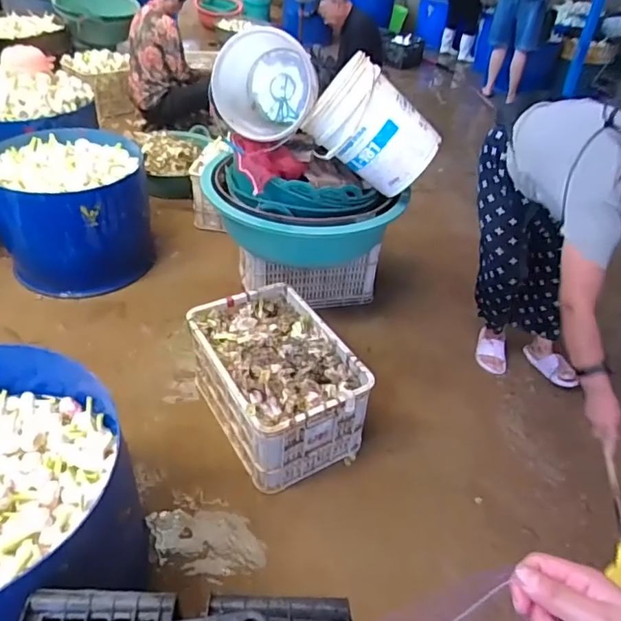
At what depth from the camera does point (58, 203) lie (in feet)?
5.923

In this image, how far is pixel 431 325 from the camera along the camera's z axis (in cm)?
205.4

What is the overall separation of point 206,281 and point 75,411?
1.655 m

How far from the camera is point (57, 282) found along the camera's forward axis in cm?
203.2

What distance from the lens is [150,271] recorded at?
217.1 cm

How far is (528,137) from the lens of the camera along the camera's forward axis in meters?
1.484

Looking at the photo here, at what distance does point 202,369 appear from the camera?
1.605 metres

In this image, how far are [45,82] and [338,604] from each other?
7.855 feet

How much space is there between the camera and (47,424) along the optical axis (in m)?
1.188

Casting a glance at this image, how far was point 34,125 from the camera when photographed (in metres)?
2.219

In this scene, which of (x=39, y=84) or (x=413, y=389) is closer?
(x=413, y=389)

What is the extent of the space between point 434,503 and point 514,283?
71.2 cm

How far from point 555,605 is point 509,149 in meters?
1.430

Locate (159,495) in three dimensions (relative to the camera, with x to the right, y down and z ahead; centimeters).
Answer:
(-39.6, 48.4, 136.1)

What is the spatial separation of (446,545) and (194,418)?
81.3 cm

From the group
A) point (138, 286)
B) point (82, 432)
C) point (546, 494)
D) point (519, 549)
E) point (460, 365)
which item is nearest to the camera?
point (82, 432)

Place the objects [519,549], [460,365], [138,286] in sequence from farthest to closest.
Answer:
1. [138,286]
2. [460,365]
3. [519,549]

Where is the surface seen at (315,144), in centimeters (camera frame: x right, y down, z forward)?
(1.7, -54.8, 172.0)

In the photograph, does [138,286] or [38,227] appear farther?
[138,286]

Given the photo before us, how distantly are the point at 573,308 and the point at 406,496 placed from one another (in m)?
0.663

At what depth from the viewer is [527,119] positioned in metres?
1.488

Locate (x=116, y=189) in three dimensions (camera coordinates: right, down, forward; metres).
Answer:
(-0.690, -0.431, 1.852)
